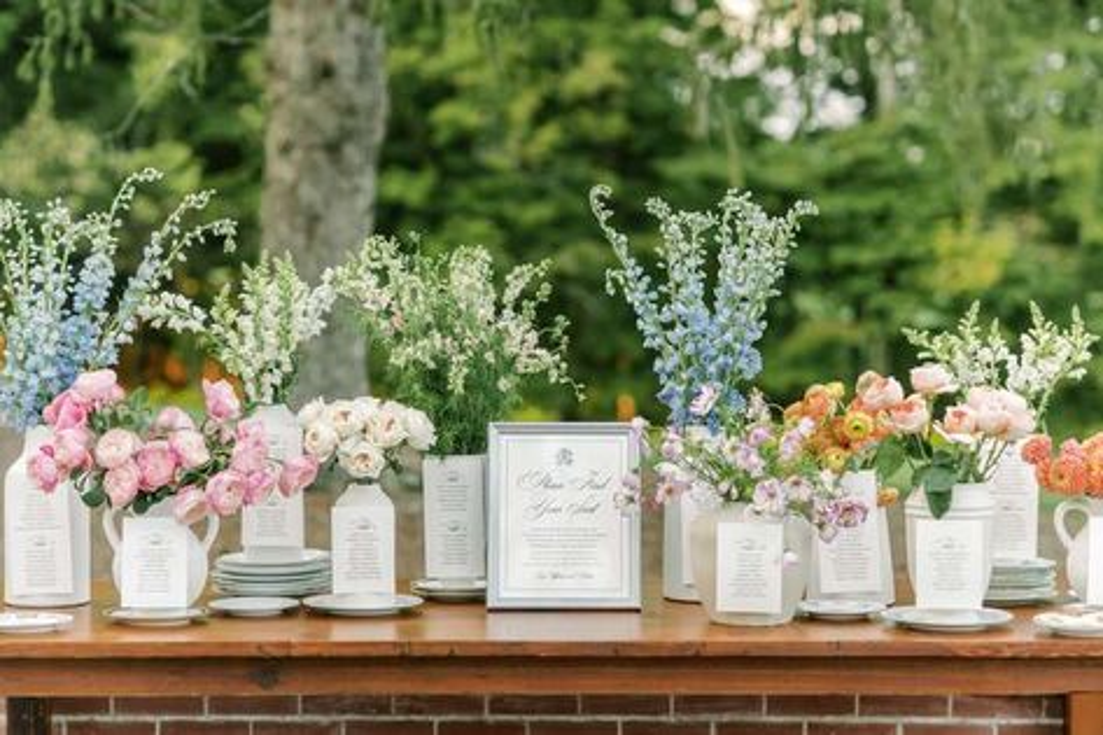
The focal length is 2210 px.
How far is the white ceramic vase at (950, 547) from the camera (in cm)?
306.1
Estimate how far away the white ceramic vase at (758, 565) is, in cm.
306.4
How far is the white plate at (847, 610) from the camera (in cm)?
314.1
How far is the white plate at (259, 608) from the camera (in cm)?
320.1
